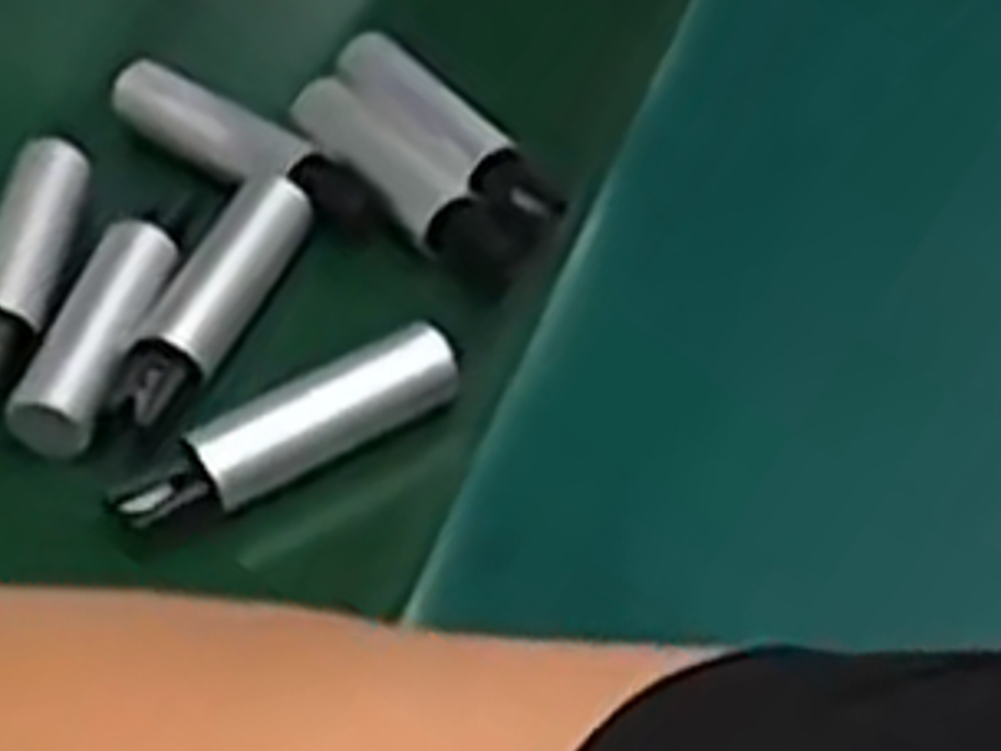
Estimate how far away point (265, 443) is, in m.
0.49
